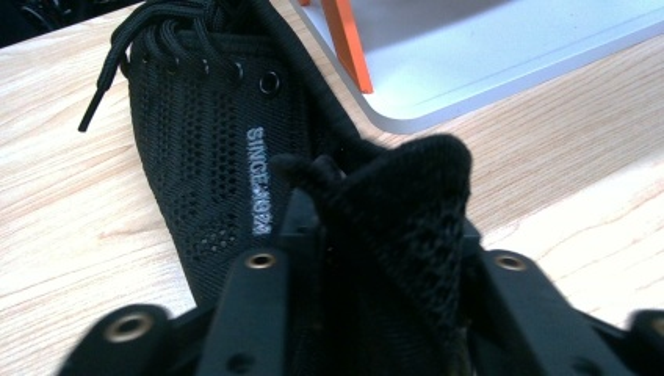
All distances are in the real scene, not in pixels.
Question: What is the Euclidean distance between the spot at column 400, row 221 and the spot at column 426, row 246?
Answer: 0.8 centimeters

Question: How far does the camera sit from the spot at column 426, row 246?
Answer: 6.6 centimeters

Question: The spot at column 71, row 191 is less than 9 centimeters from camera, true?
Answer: No

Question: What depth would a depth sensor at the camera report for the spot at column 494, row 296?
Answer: 6.6 centimeters

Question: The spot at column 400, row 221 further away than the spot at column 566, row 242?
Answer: No

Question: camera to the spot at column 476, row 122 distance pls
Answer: 19.6 centimeters

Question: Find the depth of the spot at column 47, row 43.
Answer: 28.7 centimeters

